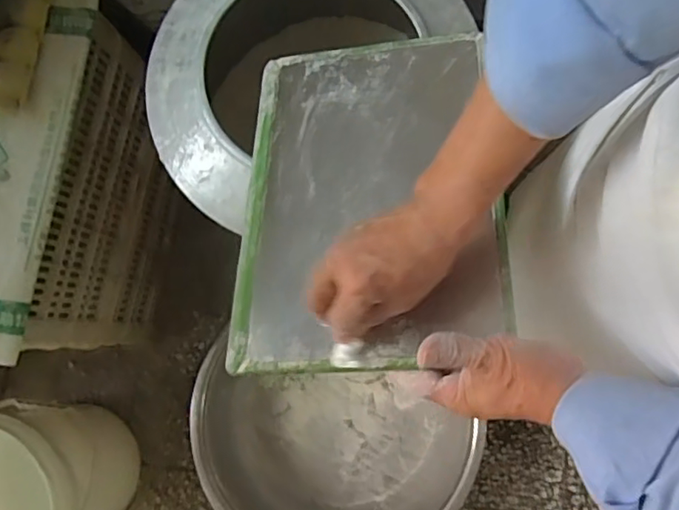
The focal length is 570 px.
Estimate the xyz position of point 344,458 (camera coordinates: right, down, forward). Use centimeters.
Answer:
(1.5, 43.6, 124.7)

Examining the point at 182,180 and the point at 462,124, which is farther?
the point at 182,180

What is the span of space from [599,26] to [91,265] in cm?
83.9

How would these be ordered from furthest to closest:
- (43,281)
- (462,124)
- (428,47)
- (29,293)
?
(43,281) > (29,293) > (428,47) > (462,124)

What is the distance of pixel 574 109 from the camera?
32.2 centimetres

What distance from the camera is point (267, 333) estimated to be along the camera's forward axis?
0.466 meters

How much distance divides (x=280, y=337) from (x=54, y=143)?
475 millimetres

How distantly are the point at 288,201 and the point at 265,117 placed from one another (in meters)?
0.107

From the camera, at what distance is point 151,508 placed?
1187 millimetres

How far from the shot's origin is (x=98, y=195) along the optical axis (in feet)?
2.970

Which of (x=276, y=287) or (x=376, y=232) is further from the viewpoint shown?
(x=276, y=287)

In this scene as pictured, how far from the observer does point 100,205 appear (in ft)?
3.014

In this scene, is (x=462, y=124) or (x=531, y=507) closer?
(x=462, y=124)

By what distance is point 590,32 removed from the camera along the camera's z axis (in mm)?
289

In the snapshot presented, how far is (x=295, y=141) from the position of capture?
0.543 m

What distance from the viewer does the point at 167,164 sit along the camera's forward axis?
59.2cm

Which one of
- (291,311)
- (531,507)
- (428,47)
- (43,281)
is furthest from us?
(531,507)

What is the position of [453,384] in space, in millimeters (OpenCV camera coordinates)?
(84, 93, 413)

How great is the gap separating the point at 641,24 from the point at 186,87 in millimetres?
430

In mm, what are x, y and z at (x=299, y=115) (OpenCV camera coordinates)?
(-38, -138, 554)

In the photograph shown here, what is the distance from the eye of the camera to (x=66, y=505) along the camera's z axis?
3.098 feet

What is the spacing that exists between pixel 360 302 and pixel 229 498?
35.67 inches

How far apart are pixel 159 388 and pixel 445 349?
3.326 ft
